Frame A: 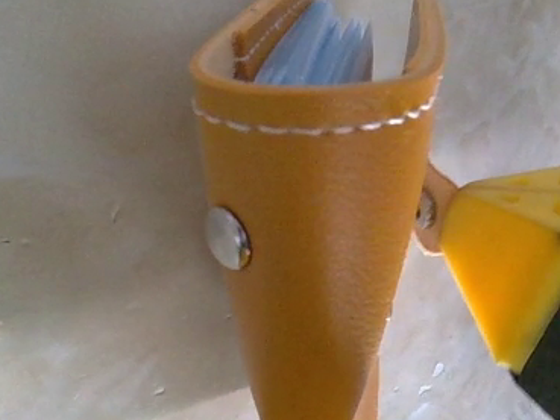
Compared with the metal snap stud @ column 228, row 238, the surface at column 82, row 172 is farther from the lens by 3.8 centimeters.
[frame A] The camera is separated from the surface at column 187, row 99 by 11.4 centimeters.
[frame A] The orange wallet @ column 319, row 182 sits 5.9 centimeters from the camera.
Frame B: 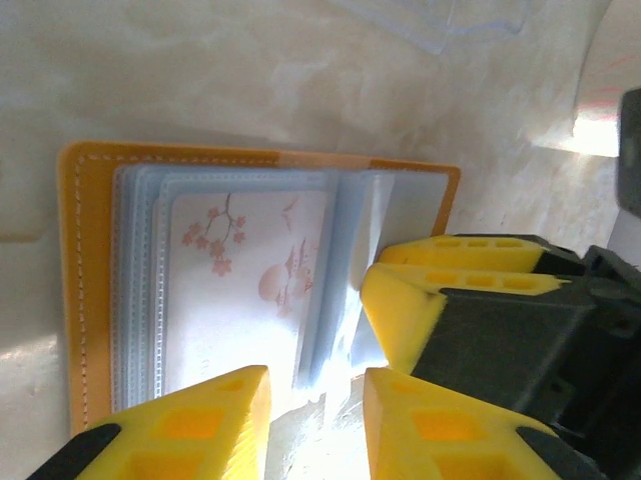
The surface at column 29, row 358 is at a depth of 9.5 centimeters.
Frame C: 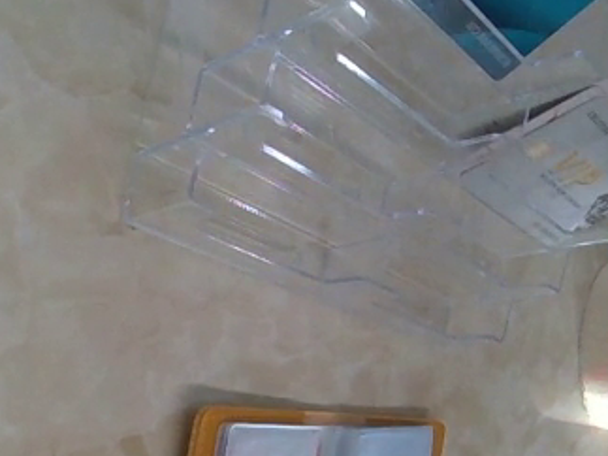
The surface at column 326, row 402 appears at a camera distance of 30.2 centimeters.
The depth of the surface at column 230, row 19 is 26.3 centimeters.
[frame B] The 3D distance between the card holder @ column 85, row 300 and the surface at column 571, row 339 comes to 12.8 centimeters.
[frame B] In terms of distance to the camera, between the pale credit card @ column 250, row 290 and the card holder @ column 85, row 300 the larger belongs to the pale credit card.
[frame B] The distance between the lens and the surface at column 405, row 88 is 15.3 centimeters.
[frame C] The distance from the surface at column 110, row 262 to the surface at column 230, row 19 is 9.8 centimeters.
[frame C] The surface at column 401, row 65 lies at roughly 34.3 centimeters from the camera.
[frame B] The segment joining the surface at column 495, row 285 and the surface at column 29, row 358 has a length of 13.0 centimeters.
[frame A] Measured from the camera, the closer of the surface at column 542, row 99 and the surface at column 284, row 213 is the surface at column 284, row 213.
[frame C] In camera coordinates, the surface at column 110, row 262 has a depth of 22.2 centimeters.
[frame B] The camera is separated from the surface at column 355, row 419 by 21.0 centimeters.
